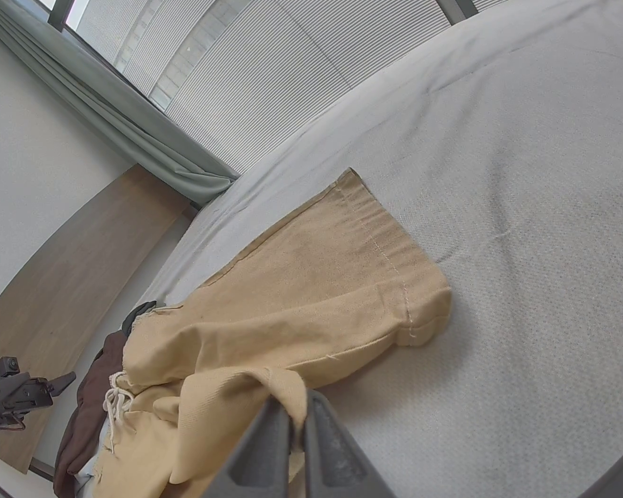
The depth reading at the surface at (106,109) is 87.7 cm.
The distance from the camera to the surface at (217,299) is 26.2 cm.
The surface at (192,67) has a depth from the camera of 93.7 cm.
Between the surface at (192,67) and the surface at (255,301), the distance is 127.9 cm.
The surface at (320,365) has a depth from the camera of 10.0 cm.
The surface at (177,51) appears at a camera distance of 88.4 cm.
